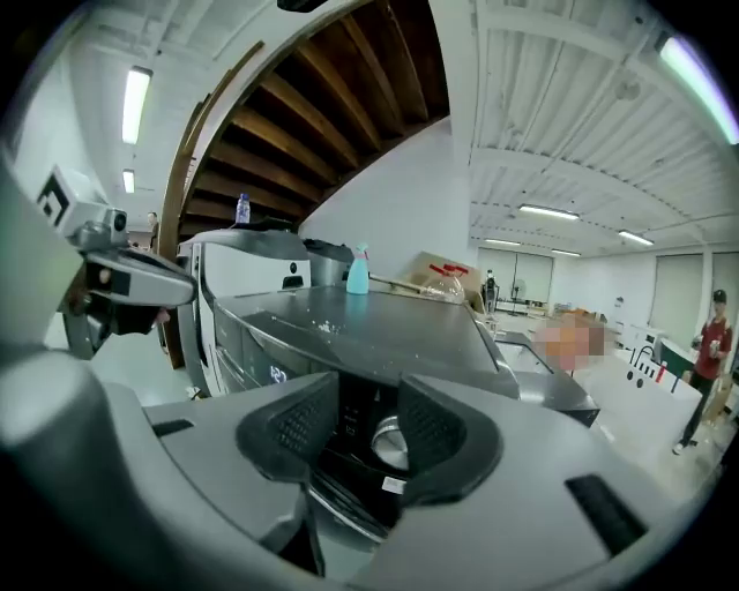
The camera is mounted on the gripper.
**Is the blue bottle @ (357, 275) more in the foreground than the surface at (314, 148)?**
Yes

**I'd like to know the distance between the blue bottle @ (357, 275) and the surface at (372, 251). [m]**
1.142 m

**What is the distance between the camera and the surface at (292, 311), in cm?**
34.3 cm

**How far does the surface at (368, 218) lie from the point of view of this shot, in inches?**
66.0 in

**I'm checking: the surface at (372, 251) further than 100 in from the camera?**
No

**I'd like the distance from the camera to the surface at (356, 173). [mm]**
1593 mm

